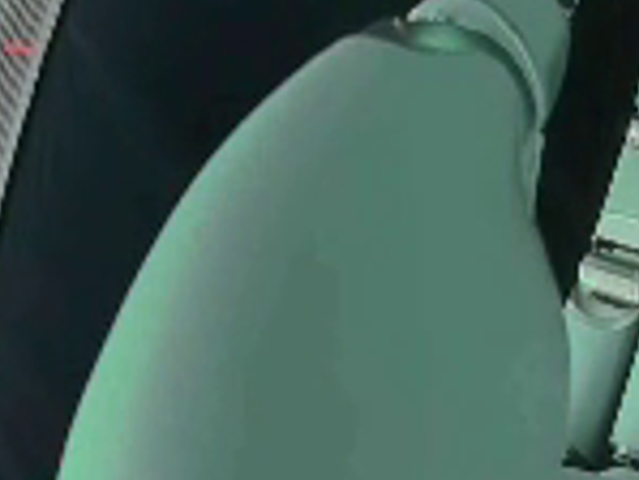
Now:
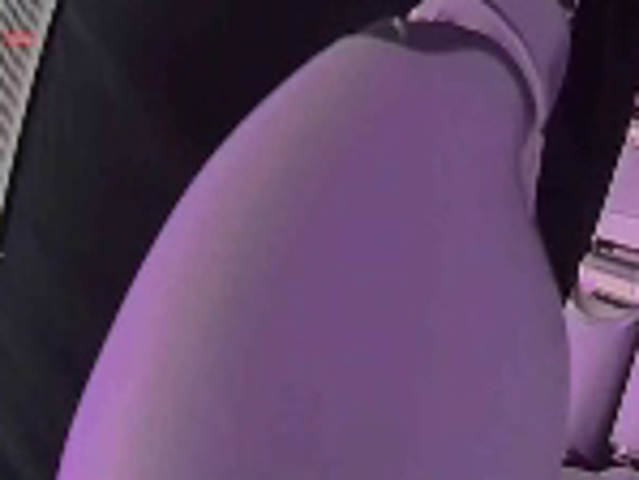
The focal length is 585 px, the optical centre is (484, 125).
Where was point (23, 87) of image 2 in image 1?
[22, 97]
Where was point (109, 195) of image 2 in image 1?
[107, 210]
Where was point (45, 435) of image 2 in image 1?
[35, 446]
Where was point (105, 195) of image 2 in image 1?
[102, 209]
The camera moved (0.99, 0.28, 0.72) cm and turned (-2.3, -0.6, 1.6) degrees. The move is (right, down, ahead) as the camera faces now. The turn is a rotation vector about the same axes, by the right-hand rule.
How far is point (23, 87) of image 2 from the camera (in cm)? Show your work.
In image 1: (22, 97)
Lens distortion: too large to triangulate
Depth ~ 104.3 cm
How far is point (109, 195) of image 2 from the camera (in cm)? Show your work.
In image 1: (107, 210)
Lens distortion: too large to triangulate
Depth ~ 86.9 cm
